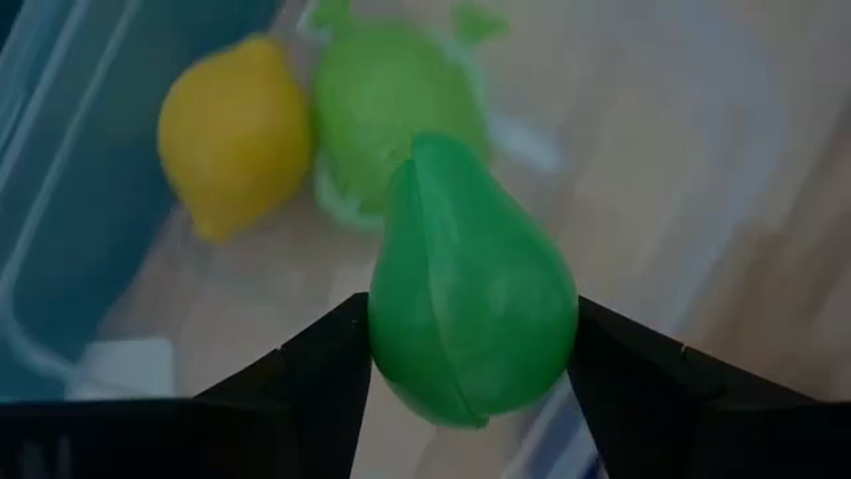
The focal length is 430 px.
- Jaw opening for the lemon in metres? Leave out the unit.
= 0.045
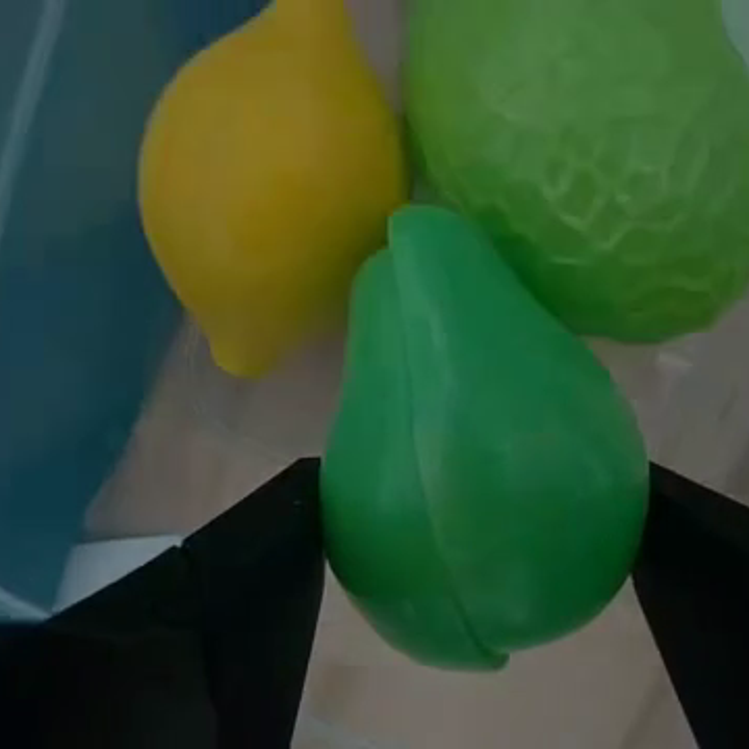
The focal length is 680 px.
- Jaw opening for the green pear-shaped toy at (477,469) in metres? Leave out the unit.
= 0.041
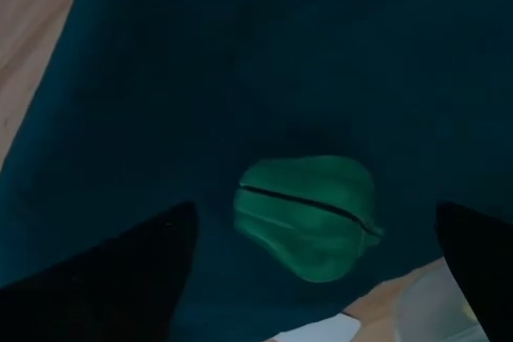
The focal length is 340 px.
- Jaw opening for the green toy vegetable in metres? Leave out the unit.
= 0.053
